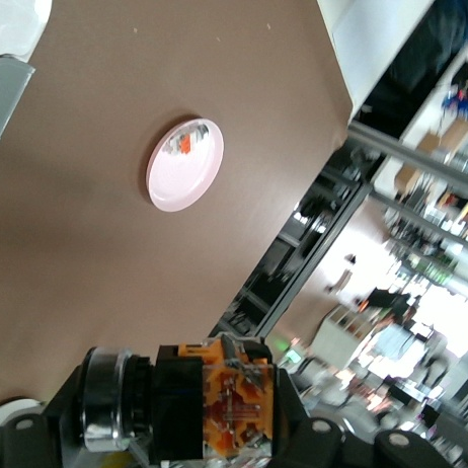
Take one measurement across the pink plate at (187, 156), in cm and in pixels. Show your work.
Real span: about 18.0 cm
Edge pixels: (162, 208), (206, 120)
Span in pixels = sqrt((206 - 162)^2 + (208 - 120)^2) = 98 px
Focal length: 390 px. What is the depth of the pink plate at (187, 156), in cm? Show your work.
Distance = focal length * real span / span in pixels = 390 * 18.0 / 98 = 71.6 cm
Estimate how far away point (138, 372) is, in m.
0.14
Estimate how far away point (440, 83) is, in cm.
174.7
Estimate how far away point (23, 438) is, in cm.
10.4
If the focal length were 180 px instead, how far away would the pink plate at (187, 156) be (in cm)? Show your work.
Distance = focal length * real span / span in pixels = 180 * 18.0 / 98 = 33.1 cm
